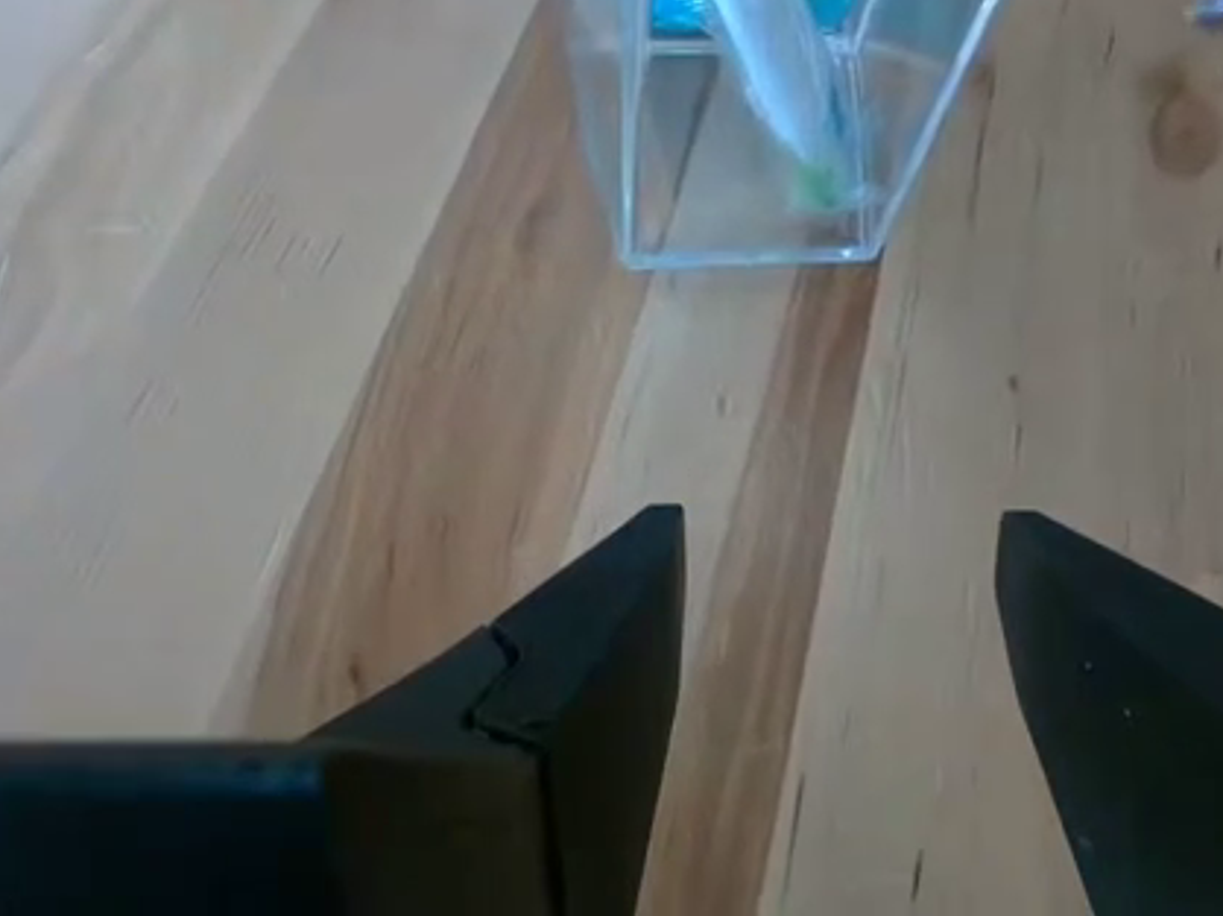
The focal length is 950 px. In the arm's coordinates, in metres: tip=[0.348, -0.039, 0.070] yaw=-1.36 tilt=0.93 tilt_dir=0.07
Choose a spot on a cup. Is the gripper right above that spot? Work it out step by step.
Cup: pixel (794, 45)
Where the gripper would land: (755, 697)
Offset right in the image ≈ -0.002 m
Offset up in the image ≈ 0.096 m
Image right, in the arm's axes = (cos(yaw), sin(yaw)) = (cos(-1.36), sin(-1.36)) = (0.209, -0.978)
Image up, in the arm's axes = (-sin(yaw), cos(yaw)) = (0.978, 0.209)
Move = offset right × image right + offset up × image up = -0.002 × (0.209, -0.978) + 0.096 × (0.978, 0.209) = (0.093, 0.022) m
Goal = tip + move = (0.348, -0.039) + (0.093, 0.022) = (0.441, -0.017) m
Length of the move = √(0.093² + 0.022²) = 0.096 m
Lined up (within 0.02 m)? 0.096 ≥ 0.02, so no
